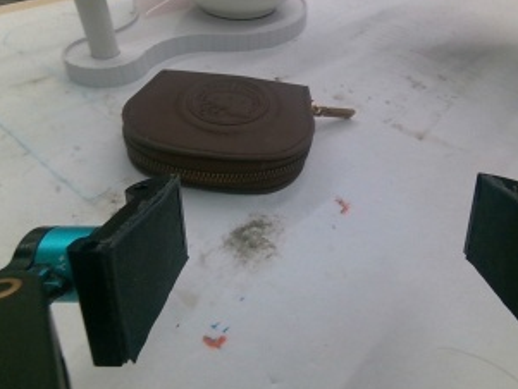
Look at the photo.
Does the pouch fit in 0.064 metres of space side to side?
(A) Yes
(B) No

B

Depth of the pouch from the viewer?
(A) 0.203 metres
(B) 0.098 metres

A

